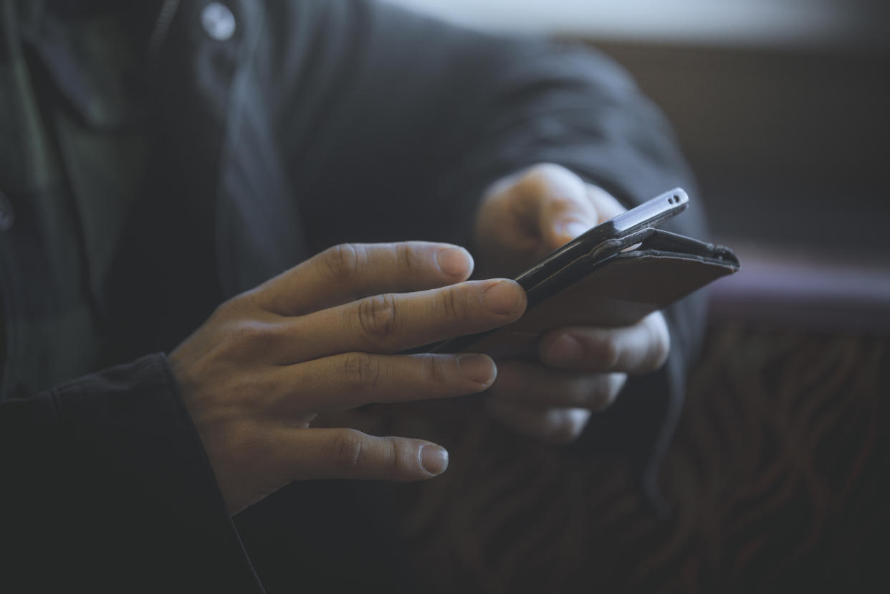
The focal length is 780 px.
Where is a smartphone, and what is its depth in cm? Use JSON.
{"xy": [605, 279], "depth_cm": 30.2}
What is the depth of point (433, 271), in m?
0.33
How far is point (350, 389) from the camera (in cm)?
31.3
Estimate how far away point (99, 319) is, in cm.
44.9
